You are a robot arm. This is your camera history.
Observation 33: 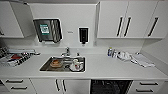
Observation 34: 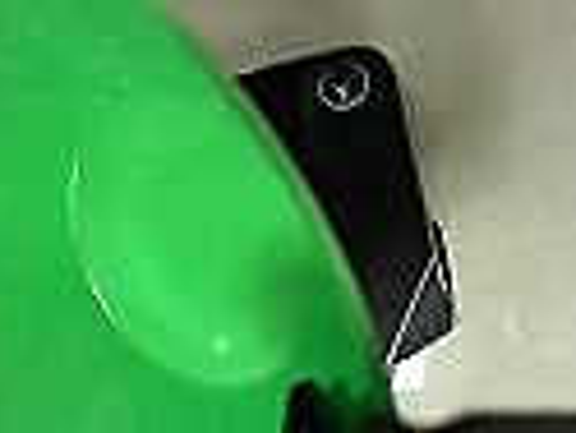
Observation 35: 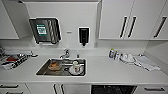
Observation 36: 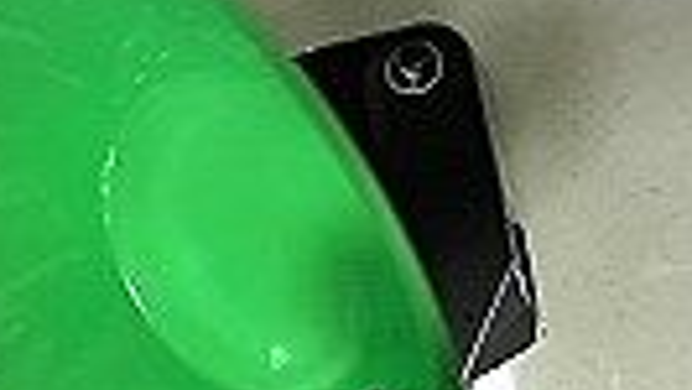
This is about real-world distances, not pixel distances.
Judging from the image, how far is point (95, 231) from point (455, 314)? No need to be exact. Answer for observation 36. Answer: 322 mm
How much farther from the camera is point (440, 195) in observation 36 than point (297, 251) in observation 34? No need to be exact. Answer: 309 mm
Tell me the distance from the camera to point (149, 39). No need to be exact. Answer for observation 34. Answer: 110 mm
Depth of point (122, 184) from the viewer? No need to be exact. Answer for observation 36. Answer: 162 mm
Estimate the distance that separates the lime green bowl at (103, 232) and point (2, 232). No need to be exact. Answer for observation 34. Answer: 41 mm
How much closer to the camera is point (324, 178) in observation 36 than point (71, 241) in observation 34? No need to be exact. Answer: 24 mm
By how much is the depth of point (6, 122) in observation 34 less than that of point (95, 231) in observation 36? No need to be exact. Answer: 23 mm
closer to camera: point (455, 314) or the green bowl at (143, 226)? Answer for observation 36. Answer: the green bowl at (143, 226)
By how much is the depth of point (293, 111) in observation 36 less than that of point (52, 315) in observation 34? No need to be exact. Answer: 28 mm
